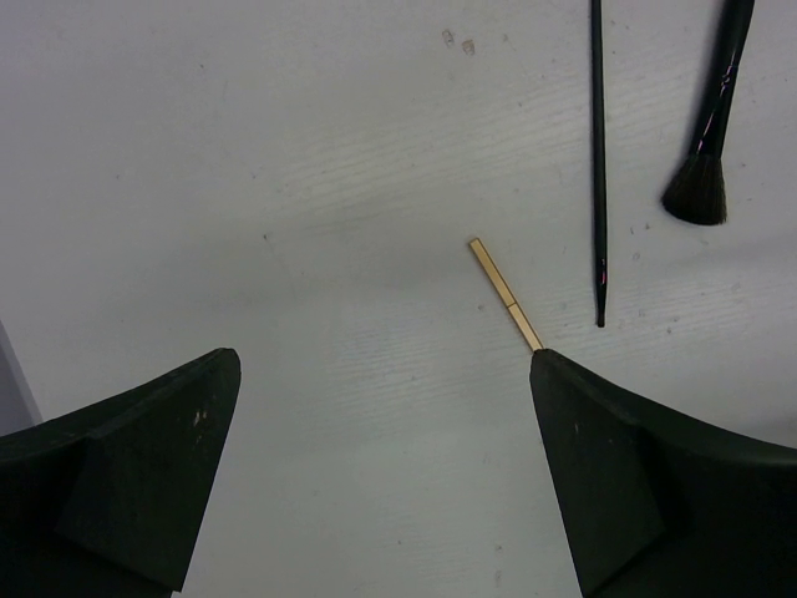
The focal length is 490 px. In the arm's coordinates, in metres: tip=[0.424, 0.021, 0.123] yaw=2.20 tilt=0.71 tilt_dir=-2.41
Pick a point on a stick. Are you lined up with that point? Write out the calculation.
Stick: pixel (504, 293)
Going straight down, the gripper lands at: (411, 295)
Error right in the picture: about 0.051 m
Error up in the picture: about 0.002 m
Picture right, in the arm's axes = (cos(yaw), sin(yaw)) = (cos(2.20), sin(2.20)) = (-0.589, 0.808)
Picture up, in the arm's axes = (-sin(yaw), cos(yaw)) = (-0.808, -0.589)
Move = error right * picture right + error up * picture up = 0.051 * (-0.589, 0.808) + 0.002 * (-0.808, -0.589) = (-0.032, 0.040) m
Goal = tip + move = (0.424, 0.021) + (-0.032, 0.040) = (0.392, 0.061) m
Distance to move = sqrt((-0.032)^2 + 0.040^2) = 0.051 m
Lined up (within 0.02 m)? 0.051 >= 0.02, so no
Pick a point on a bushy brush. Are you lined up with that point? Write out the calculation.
Bushy brush: pixel (710, 125)
Going straight down, the gripper lands at: (411, 295)
Error right in the picture: about 0.143 m
Error up in the picture: about 0.085 m
Picture right, in the arm's axes = (cos(yaw), sin(yaw)) = (cos(2.20), sin(2.20)) = (-0.589, 0.808)
Picture up, in the arm's axes = (-sin(yaw), cos(yaw)) = (-0.808, -0.589)
Move = error right * picture right + error up * picture up = 0.143 * (-0.589, 0.808) + 0.085 * (-0.808, -0.589) = (-0.153, 0.065) m
Goal = tip + move = (0.424, 0.021) + (-0.153, 0.065) = (0.271, 0.086) m
Distance to move = sqrt((-0.153)^2 + 0.065^2) = 0.166 m
Lined up (within 0.02 m)? 0.166 >= 0.02, so no
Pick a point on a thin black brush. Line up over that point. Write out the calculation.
Thin black brush: pixel (598, 162)
Going straight down, the gripper lands at: (411, 295)
Error right in the picture: about 0.094 m
Error up in the picture: about 0.069 m
Picture right, in the arm's axes = (cos(yaw), sin(yaw)) = (cos(2.20), sin(2.20)) = (-0.589, 0.808)
Picture up, in the arm's axes = (-sin(yaw), cos(yaw)) = (-0.808, -0.589)
Move = error right * picture right + error up * picture up = 0.094 * (-0.589, 0.808) + 0.069 * (-0.808, -0.589) = (-0.111, 0.035) m
Goal = tip + move = (0.424, 0.021) + (-0.111, 0.035) = (0.313, 0.056) m
Distance to move = sqrt((-0.111)^2 + 0.035^2) = 0.116 m
Lined up before moving (within 0.02 m)? 0.116 >= 0.02, so no
